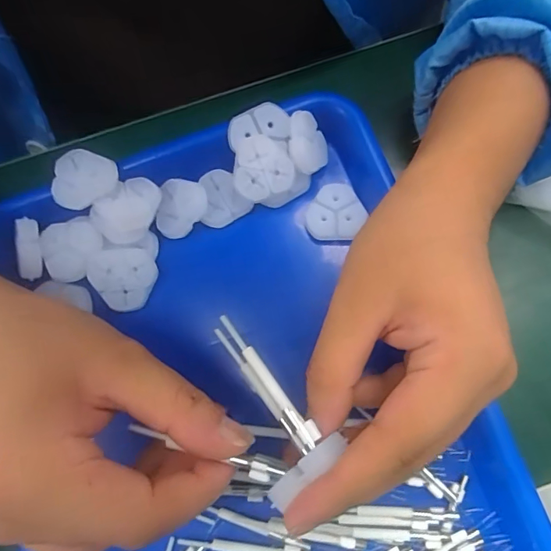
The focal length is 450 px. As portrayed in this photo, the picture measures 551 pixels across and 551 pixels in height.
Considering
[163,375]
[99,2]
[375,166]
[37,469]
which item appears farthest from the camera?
[99,2]

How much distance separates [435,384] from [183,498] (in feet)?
0.325

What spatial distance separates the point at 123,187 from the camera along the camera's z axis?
280 millimetres

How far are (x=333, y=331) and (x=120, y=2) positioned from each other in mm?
276

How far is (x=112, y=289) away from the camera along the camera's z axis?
27.5cm

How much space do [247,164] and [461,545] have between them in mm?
235

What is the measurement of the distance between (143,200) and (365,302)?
0.542ft

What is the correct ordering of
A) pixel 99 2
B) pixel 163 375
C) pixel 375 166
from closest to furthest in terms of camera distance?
pixel 163 375
pixel 375 166
pixel 99 2

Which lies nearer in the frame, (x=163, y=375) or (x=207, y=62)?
(x=163, y=375)

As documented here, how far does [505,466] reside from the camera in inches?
8.34

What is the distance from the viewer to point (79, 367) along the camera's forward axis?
178 mm

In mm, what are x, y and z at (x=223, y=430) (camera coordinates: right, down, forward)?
(-20, 60, 175)

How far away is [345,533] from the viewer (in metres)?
0.227

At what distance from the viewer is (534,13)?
0.655 feet

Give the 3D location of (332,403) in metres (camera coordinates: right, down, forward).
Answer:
(0.023, 0.050, 0.173)

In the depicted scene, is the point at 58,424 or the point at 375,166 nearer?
the point at 58,424

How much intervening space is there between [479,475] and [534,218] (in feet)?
0.521

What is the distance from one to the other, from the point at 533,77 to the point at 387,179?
0.287 feet

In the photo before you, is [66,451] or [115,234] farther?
[115,234]

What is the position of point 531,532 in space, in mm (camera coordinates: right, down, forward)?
(126, 127, 208)

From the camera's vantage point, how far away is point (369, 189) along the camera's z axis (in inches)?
10.64

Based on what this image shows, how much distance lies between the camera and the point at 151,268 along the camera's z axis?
10.91 inches

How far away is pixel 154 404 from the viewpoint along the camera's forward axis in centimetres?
17.8
